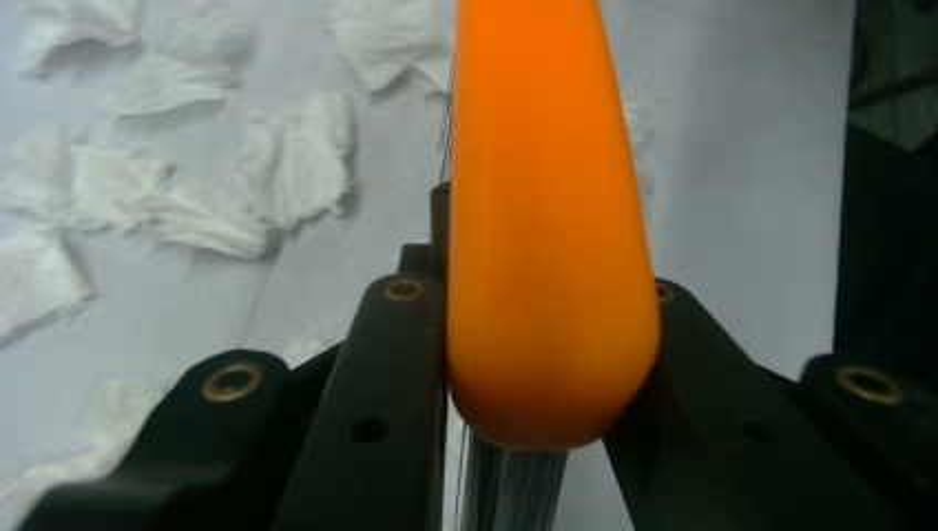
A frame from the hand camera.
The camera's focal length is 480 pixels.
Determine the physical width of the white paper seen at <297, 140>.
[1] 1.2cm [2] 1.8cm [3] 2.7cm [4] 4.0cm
[4] 4.0cm
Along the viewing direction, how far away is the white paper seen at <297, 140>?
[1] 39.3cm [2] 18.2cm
[2] 18.2cm
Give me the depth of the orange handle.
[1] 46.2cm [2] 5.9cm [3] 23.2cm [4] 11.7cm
[2] 5.9cm
